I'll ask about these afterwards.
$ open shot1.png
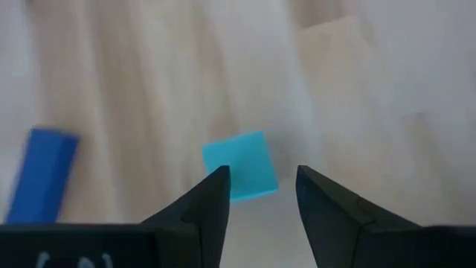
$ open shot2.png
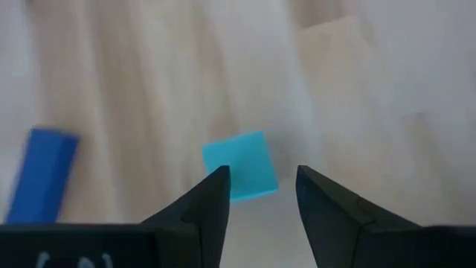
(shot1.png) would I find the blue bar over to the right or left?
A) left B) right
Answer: A
